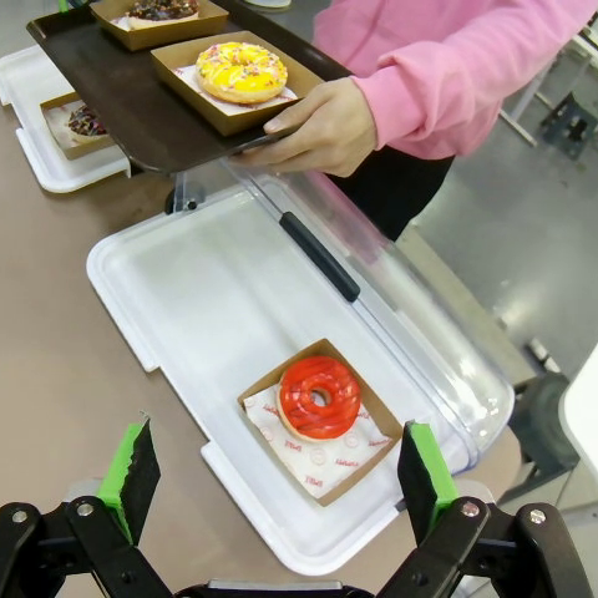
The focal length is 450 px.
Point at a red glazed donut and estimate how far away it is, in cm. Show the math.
Position in the image: (319, 374)
Endpoints: (320, 356), (320, 440)
Size in the image = 440 - 356 = 84 px
Actual size ≈ 9.1 cm
Distance from the camera = focal length * actual size / size in the image = 450 * 9.1 / 84 = 48.8 cm
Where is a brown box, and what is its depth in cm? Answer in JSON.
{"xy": [385, 420], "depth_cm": 48.4}
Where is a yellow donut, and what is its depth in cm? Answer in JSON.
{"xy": [241, 74], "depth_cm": 38.2}
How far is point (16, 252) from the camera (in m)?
0.528
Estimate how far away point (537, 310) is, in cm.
193.7
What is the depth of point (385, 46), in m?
0.572
